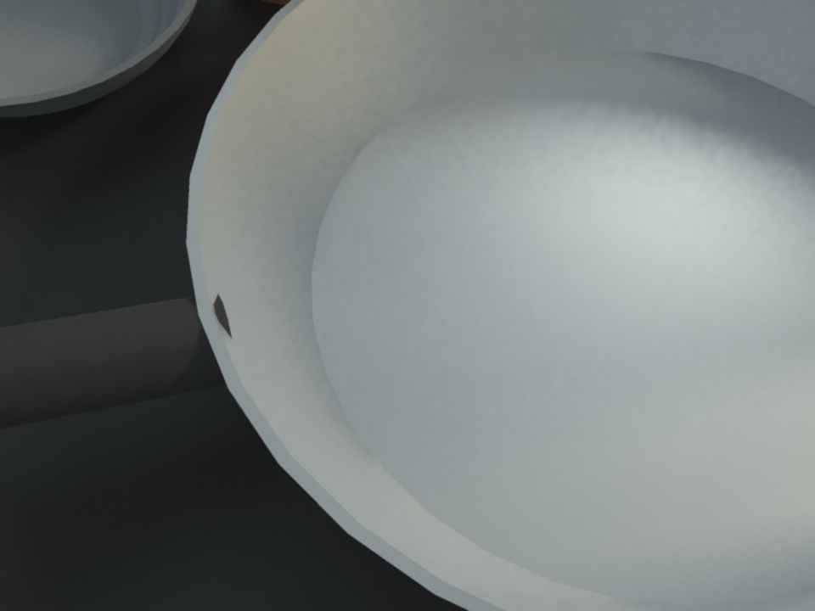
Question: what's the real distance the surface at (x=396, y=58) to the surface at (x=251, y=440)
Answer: 129mm

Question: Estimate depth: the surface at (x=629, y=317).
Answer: 273mm

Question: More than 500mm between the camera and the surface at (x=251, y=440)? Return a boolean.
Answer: false

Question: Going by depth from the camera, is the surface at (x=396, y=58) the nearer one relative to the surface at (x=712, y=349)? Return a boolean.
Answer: false

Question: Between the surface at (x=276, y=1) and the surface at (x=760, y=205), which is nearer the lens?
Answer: the surface at (x=760, y=205)

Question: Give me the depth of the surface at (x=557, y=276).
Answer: 281mm

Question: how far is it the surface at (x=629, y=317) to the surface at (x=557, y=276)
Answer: 23mm

